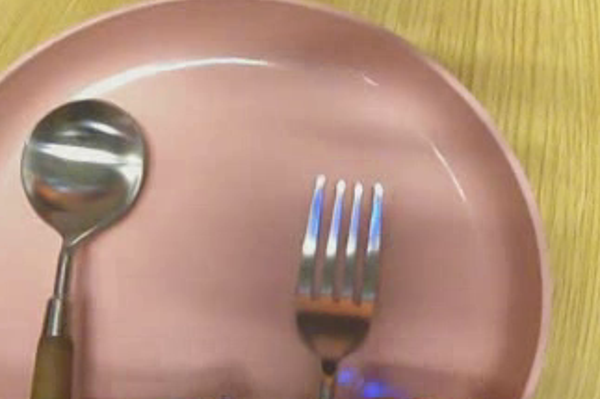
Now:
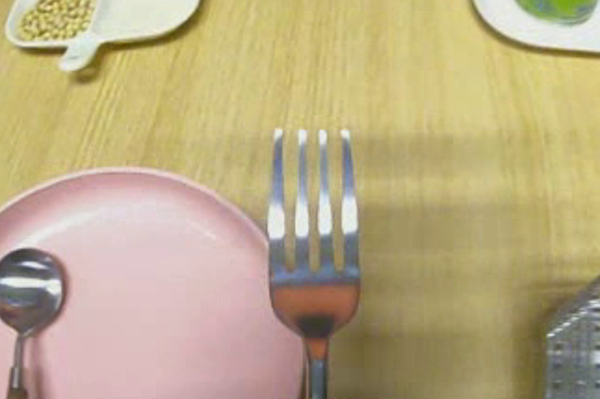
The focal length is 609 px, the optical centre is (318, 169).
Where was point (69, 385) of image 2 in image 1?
[130, 316]
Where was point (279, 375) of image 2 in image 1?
[473, 337]
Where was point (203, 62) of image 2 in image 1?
out of view
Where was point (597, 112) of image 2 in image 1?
out of view
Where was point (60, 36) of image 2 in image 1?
out of view
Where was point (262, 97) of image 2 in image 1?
out of view
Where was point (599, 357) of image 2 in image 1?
out of view
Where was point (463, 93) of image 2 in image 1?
out of view
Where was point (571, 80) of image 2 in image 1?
out of view
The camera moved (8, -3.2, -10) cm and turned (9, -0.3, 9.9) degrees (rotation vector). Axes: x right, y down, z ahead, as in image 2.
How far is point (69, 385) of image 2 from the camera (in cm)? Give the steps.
In image 1: (130, 316)
Lens distortion: too large to triangulate
Estimated depth ≈ 27.7 cm
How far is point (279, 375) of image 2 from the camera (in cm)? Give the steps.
In image 1: (473, 337)
Lens distortion: too large to triangulate
Estimated depth ≈ 27.0 cm
